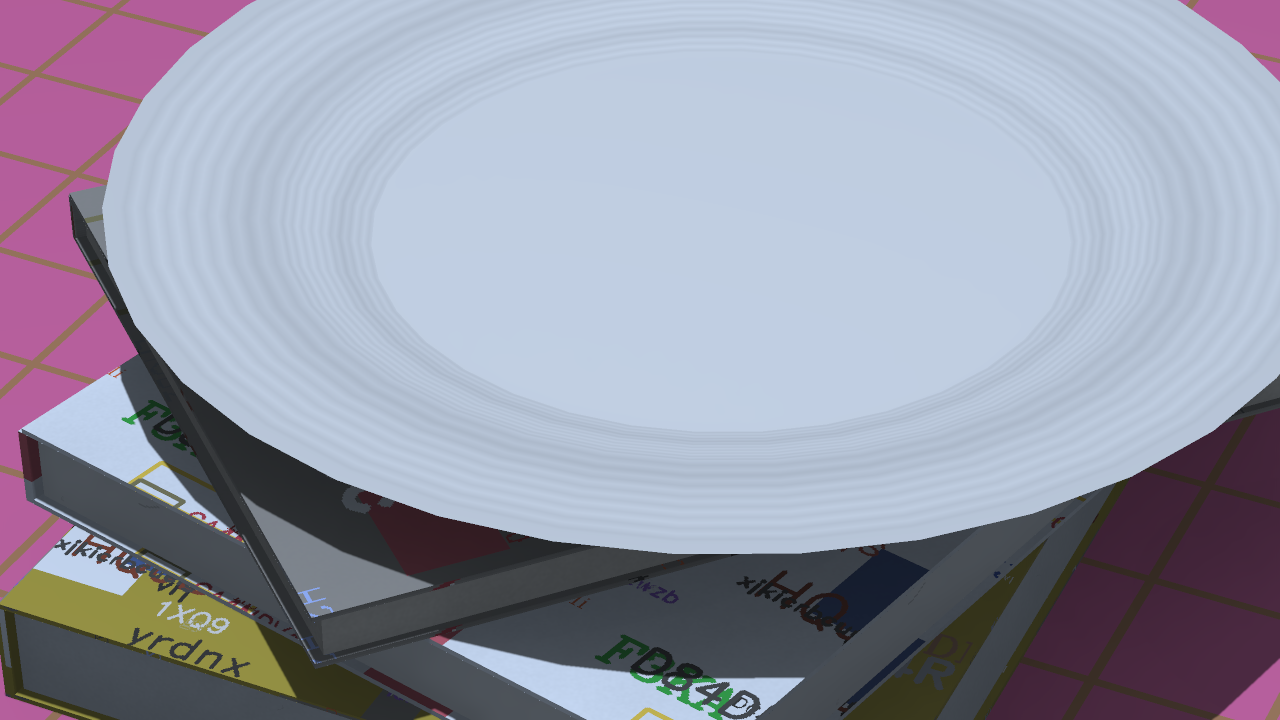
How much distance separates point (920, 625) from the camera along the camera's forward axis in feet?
1.965

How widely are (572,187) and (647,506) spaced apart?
0.356ft

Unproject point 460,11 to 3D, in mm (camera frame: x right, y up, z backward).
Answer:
(-35, 67, -699)

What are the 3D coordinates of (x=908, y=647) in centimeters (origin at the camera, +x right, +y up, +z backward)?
(4.4, -4.7, -59.8)

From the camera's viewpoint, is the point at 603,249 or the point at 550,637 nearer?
the point at 550,637

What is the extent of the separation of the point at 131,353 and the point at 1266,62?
26.1 cm

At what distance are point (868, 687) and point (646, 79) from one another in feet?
0.497

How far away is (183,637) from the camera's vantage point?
60.2cm

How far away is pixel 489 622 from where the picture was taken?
58.0 cm

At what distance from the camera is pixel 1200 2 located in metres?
0.819

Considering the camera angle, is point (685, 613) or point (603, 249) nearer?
point (685, 613)

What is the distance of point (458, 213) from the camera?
2.141 feet

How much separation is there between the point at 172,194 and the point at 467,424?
0.280 feet

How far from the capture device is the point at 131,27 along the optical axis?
2.658 ft

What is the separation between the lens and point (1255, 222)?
0.634m

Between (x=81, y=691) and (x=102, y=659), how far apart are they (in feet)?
0.033

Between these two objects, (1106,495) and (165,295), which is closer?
(165,295)

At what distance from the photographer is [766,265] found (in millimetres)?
638

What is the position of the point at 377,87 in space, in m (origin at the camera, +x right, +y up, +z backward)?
(-0.049, 0.051, -0.679)

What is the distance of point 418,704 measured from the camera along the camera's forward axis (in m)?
0.587

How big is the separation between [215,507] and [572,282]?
0.076 metres
